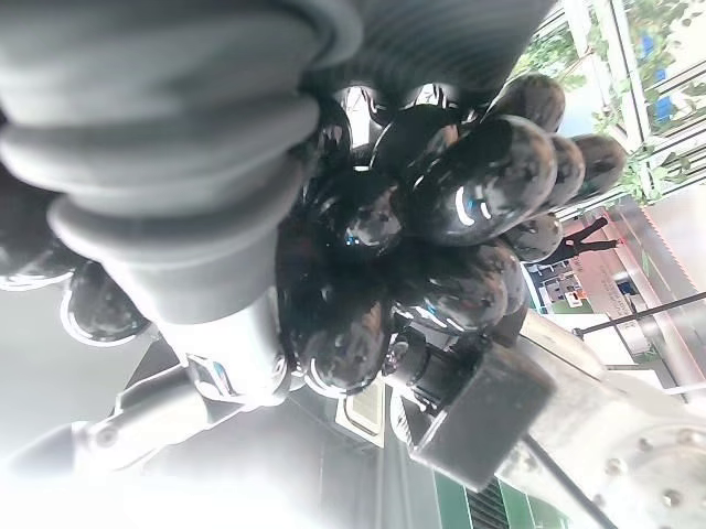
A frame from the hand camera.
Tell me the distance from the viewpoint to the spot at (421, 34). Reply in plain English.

The camera is 63 mm from the spot at (421, 34).

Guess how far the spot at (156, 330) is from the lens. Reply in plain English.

About 91 mm.

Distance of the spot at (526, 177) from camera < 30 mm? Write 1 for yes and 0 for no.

0

